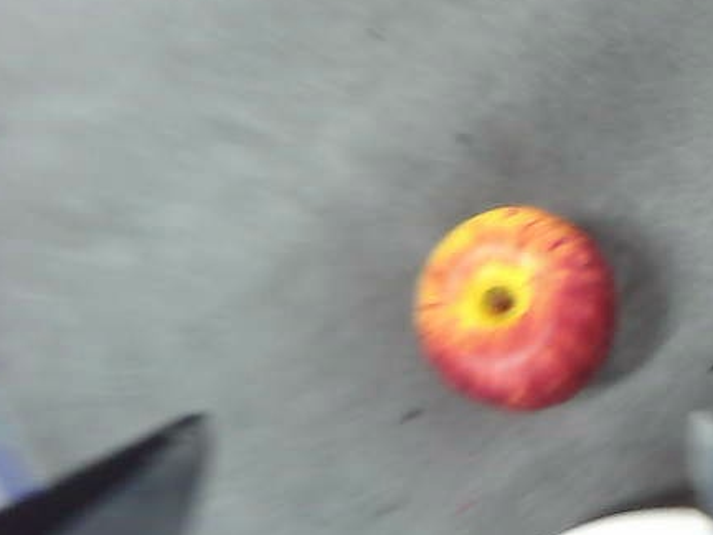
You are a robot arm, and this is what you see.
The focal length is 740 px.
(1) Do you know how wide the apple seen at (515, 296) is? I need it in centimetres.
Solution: 6.9 centimetres
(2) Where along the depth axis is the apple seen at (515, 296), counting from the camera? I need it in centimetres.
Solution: 24.2 centimetres
